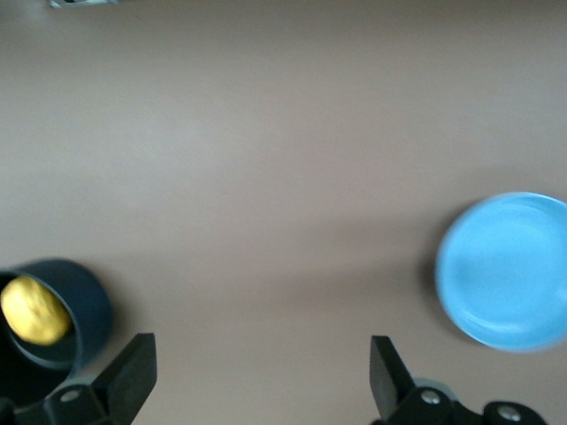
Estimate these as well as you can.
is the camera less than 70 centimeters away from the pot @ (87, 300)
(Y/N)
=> Y.
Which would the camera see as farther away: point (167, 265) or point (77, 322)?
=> Point (167, 265).
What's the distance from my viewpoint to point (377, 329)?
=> 48.3 centimeters.
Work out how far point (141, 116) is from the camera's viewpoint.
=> 47.3 centimeters.
